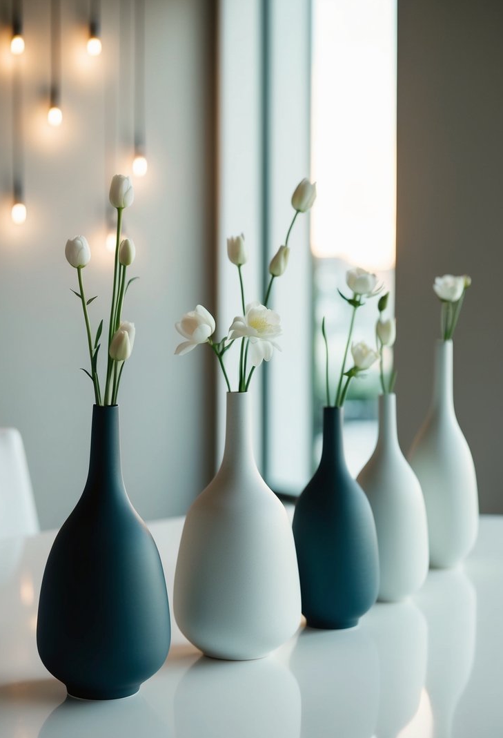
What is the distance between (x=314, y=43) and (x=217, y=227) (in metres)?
0.79

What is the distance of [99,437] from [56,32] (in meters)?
2.31

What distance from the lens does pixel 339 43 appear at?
118 inches

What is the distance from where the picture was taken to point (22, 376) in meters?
2.70

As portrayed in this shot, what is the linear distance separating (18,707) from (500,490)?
171 cm

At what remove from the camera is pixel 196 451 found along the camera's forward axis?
3.16m

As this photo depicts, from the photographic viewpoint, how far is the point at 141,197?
296 centimetres

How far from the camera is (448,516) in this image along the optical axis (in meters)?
1.21

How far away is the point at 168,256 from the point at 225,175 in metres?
0.40

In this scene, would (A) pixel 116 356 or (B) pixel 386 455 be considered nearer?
(A) pixel 116 356

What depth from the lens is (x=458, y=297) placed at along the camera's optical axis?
4.10 feet

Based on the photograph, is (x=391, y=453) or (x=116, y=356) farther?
(x=391, y=453)

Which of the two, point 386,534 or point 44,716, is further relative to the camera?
point 386,534

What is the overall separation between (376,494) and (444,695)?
0.95 feet

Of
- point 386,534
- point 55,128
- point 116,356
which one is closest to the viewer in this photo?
point 116,356

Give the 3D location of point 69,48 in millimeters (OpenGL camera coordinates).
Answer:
(-607, 1067, -2732)

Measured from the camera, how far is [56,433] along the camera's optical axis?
2791 millimetres

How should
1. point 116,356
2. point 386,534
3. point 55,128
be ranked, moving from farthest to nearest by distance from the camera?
point 55,128 > point 386,534 > point 116,356

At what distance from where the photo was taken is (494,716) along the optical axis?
2.53 ft

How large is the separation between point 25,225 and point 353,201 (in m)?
1.16

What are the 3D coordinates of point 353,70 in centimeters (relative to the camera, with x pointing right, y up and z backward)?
(37, 108, -295)

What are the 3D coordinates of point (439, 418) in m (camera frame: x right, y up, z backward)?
(0.29, -0.08, -1.25)

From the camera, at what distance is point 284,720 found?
75cm
